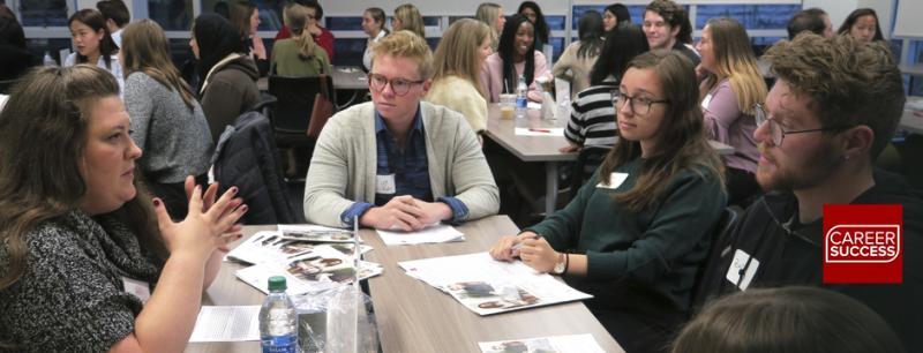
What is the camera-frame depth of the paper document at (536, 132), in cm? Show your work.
Edges: (513, 131), (564, 132)
Actual span across the view ≈ 29.5 cm
Apparent span = sqrt((564 - 513)^2 + (132 - 131)^2) = 51 px
Focal length ≈ 770 px
Depth = focal length * actual span / apparent span = 770 * 29.5 / 51 = 445.4 cm
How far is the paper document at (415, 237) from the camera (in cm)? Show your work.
Edges: (381, 239), (461, 232)
Actual span across the view ≈ 24.4 cm
Apparent span = sqrt((461 - 381)^2 + (239 - 232)^2) = 80 px
Depth = focal length * actual span / apparent span = 770 * 24.4 / 80 = 234.8 cm
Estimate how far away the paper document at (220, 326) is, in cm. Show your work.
Edges: (192, 331), (259, 330)
Actual span across the view ≈ 14.8 cm
Apparent span = sqrt((259 - 192)^2 + (331 - 330)^2) = 67 px
Depth = focal length * actual span / apparent span = 770 * 14.8 / 67 = 170.1 cm
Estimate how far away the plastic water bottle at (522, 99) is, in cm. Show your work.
Edges: (522, 74), (521, 119)
Actual span across the view ≈ 29.6 cm
Apparent span = sqrt((522 - 521)^2 + (119 - 74)^2) = 45 px
Depth = focal length * actual span / apparent span = 770 * 29.6 / 45 = 506.5 cm
